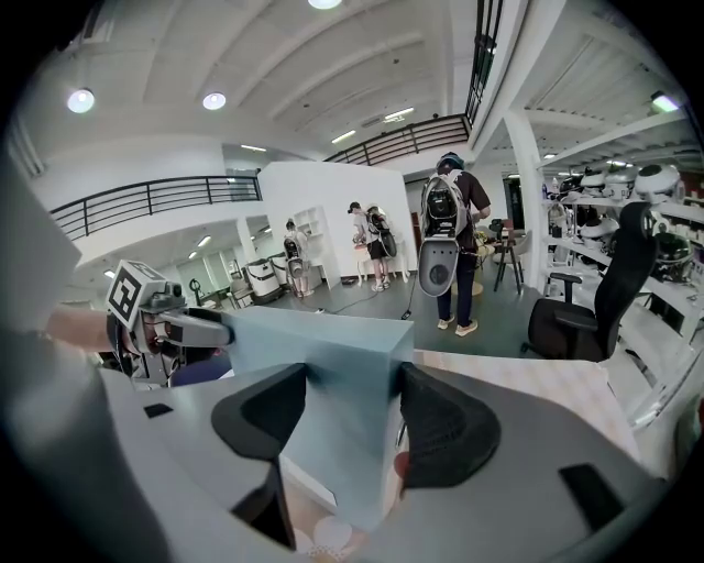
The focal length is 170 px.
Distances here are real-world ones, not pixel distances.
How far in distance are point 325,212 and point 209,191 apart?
324.4 cm

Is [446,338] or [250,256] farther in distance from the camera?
[250,256]

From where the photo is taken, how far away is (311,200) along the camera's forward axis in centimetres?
373.9

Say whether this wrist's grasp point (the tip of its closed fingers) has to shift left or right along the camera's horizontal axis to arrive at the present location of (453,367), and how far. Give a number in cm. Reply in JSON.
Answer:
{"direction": "right", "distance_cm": 27.4}

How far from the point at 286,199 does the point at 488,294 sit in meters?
4.866

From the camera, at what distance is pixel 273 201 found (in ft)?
14.044

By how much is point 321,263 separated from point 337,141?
690.3 cm

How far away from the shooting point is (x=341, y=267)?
409.6 centimetres

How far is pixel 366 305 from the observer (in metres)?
2.584

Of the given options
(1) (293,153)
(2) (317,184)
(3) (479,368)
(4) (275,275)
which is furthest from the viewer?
(1) (293,153)

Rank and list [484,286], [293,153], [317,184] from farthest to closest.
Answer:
[293,153] → [317,184] → [484,286]

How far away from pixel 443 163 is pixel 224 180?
551.1 cm

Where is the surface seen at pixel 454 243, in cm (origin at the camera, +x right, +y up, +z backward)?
(71.7, 29.1, -104.8)

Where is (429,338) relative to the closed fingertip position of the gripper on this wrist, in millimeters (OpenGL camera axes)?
(764, -472, -1412)

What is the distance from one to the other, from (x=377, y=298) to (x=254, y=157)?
7551 mm

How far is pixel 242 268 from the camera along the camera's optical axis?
3791 millimetres

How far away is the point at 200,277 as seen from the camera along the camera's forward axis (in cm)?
673.3

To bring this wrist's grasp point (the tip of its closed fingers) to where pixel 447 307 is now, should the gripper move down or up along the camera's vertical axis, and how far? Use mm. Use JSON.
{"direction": "down", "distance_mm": 166}

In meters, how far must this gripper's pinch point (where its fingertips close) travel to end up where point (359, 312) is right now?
2.330

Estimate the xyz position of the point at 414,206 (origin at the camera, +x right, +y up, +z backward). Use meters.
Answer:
(1.966, 2.524, -4.868)

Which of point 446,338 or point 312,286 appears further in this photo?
point 312,286

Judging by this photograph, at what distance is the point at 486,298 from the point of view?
5.962ft

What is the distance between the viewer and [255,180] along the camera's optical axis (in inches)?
171.41

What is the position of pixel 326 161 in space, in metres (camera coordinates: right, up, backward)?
(-0.879, 4.108, -4.744)

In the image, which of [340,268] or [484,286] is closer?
[484,286]

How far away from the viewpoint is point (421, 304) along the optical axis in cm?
216.6

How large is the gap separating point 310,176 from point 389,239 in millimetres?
2517
